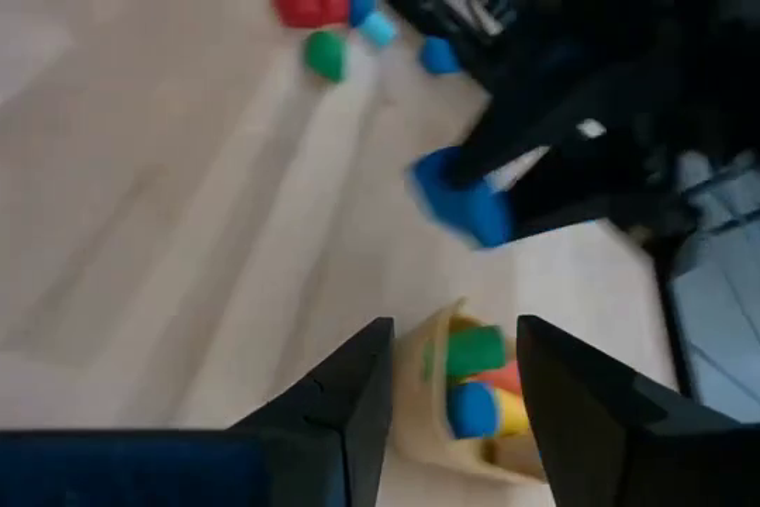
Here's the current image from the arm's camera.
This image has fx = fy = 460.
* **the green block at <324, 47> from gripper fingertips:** 33.6 cm
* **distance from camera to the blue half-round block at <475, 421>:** 25.1 cm
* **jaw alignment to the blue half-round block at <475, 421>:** right 2.6 cm, then down 11.9 cm
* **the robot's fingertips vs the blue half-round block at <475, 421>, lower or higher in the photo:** higher
